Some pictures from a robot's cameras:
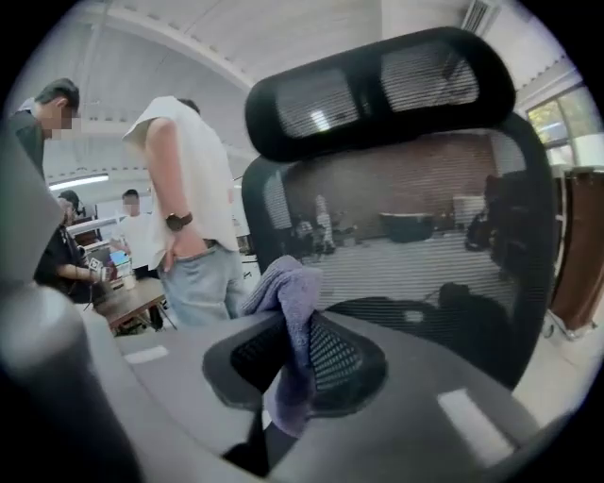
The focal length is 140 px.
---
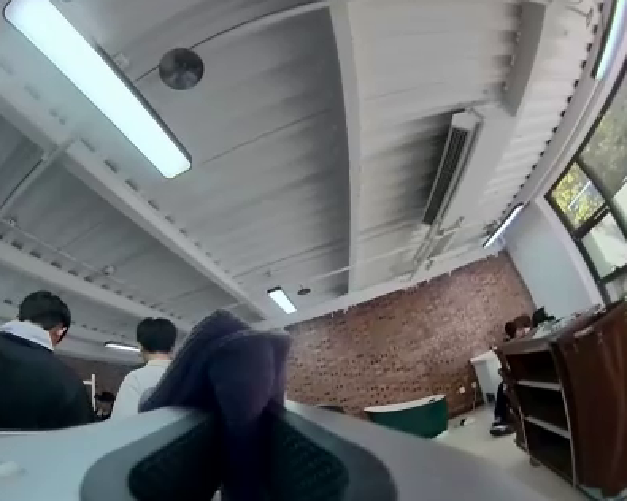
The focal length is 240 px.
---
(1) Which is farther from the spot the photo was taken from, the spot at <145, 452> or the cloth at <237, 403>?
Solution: cloth at <237, 403>
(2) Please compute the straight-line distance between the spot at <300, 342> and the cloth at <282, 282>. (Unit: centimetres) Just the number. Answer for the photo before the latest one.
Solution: 4.6
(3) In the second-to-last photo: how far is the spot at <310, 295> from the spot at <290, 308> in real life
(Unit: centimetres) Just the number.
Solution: 1.7
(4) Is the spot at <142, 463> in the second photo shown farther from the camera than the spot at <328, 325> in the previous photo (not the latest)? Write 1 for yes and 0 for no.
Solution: 0
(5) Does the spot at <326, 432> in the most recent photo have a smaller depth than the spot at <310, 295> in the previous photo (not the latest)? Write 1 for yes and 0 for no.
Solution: 1
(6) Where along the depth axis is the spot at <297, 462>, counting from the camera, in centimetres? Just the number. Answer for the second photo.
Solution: 6.8
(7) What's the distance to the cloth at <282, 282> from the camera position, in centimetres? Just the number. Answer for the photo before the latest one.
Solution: 8.9
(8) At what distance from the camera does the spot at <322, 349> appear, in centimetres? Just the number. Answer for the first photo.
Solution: 7.6
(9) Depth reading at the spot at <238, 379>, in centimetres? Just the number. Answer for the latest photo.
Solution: 8.1
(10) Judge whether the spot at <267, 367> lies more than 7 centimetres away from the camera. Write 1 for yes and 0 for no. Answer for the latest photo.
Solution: 1
